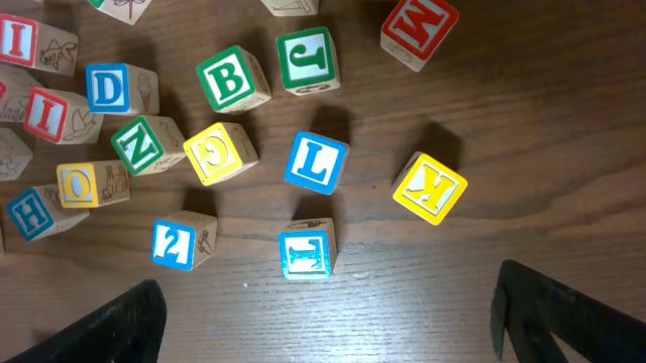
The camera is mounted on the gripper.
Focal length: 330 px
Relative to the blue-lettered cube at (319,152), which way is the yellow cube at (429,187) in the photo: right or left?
right
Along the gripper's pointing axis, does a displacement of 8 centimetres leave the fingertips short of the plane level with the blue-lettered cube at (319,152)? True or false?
true
